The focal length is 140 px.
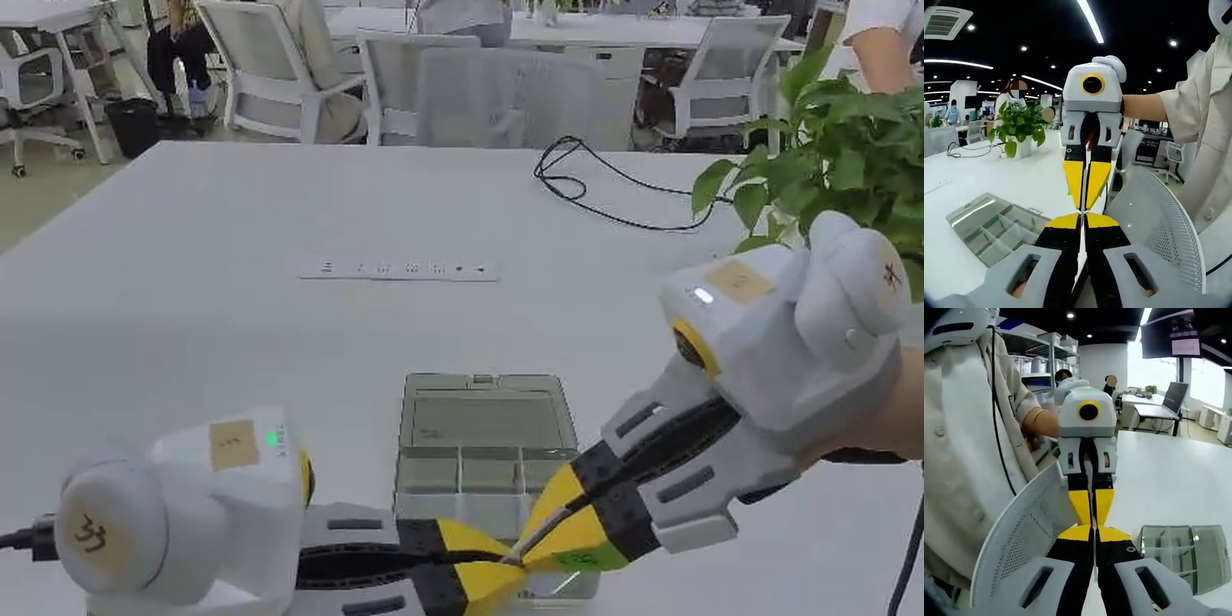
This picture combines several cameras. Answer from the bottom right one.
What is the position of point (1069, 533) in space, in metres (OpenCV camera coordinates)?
(-0.007, 0.051, 0.088)

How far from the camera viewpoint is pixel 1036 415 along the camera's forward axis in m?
0.339

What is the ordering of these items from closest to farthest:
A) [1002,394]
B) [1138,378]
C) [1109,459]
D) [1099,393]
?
[1099,393]
[1109,459]
[1002,394]
[1138,378]

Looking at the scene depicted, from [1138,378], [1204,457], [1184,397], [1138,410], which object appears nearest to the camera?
[1204,457]

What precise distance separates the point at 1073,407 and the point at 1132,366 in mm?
4905

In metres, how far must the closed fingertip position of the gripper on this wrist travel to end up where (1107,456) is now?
0.089

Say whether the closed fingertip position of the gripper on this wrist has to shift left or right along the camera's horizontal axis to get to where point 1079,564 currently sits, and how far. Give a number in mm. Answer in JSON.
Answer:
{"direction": "left", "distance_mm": 20}

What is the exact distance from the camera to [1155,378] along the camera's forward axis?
129.31 inches

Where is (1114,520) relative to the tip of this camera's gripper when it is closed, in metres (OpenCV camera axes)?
(0.065, 0.077, 0.172)

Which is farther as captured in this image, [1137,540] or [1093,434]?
[1137,540]

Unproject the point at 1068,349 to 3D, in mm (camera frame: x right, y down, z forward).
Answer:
(-309, -2438, 2216)

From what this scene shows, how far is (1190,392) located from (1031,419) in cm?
521.1

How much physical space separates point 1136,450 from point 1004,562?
0.594m

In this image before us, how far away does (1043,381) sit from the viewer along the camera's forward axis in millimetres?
2187

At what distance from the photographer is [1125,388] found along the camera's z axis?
3.915 meters

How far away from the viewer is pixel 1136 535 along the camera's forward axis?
0.248m

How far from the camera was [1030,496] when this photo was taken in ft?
0.678

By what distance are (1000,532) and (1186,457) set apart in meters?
0.689

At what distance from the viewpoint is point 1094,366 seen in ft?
12.329

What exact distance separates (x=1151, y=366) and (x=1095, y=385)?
206.3 cm

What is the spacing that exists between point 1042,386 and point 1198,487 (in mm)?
2672

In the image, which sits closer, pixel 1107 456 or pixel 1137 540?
pixel 1107 456

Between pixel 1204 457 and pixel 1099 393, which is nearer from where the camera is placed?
pixel 1099 393

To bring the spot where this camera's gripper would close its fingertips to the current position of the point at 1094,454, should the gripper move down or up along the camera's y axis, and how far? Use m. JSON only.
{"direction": "up", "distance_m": 0.074}

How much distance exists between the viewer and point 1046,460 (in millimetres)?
2077

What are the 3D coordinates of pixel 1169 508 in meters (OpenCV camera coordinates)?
(0.242, 0.124, 0.288)

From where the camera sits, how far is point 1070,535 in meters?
0.084
